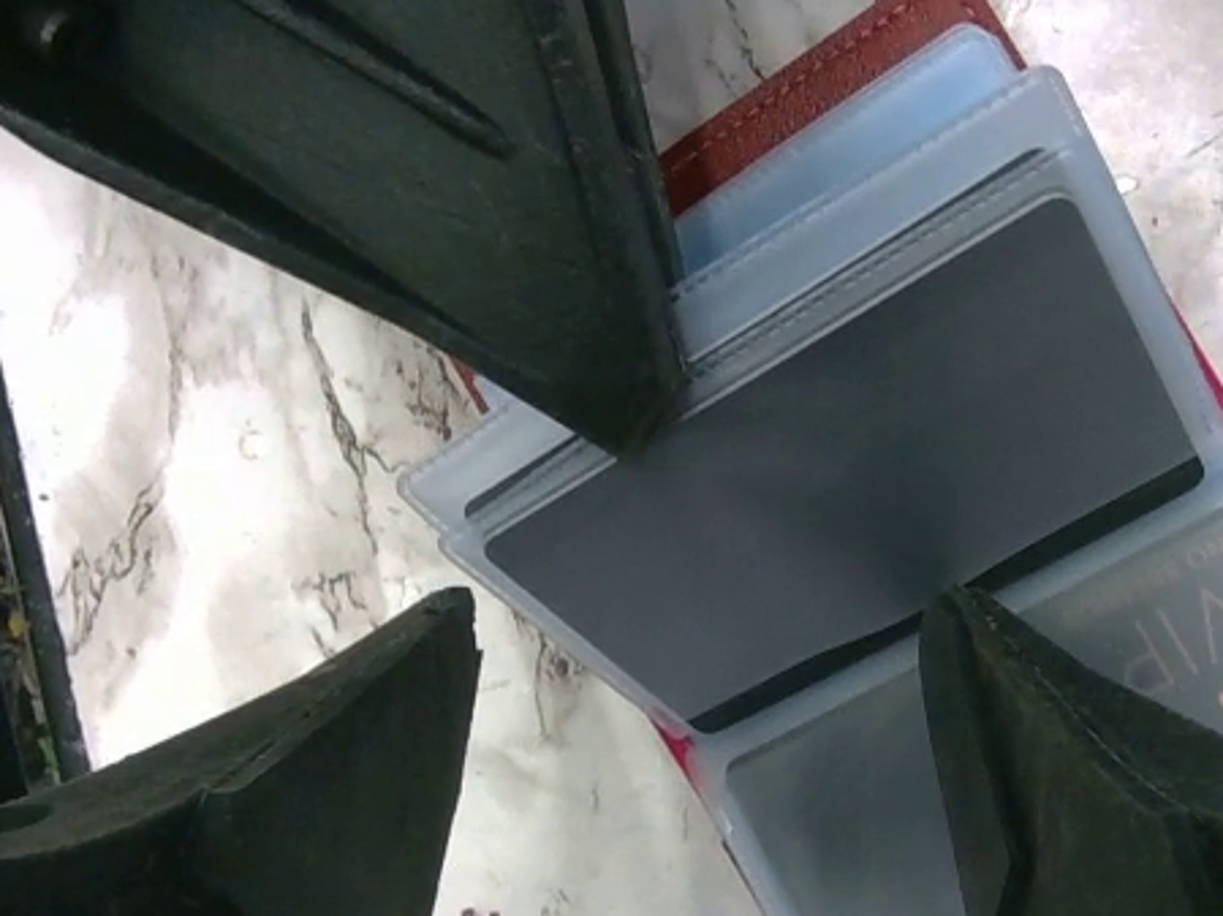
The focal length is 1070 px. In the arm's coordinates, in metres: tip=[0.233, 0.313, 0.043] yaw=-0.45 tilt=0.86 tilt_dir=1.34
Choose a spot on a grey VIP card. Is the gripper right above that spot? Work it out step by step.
Grey VIP card: pixel (1199, 623)
Spot straight below the gripper: (703, 614)
Gap right in the picture ≈ 0.066 m
Gap up in the picture ≈ -0.001 m
Picture right, in the arm's axes = (cos(yaw), sin(yaw)) = (cos(-0.45), sin(-0.45)) = (0.900, -0.435)
Picture up, in the arm's axes = (-sin(yaw), cos(yaw)) = (0.435, 0.900)
Move = gap right × picture right + gap up × picture up = 0.066 × (0.900, -0.435) + (-0.001) × (0.435, 0.900) = (0.059, -0.030) m
New position = tip + move = (0.233, 0.313) + (0.059, -0.030) = (0.292, 0.283) m
Length of the move = √(0.059² + (-0.030)²) = 0.066 m
Lined up (within 0.02 m)? 0.066 ≥ 0.02, so no
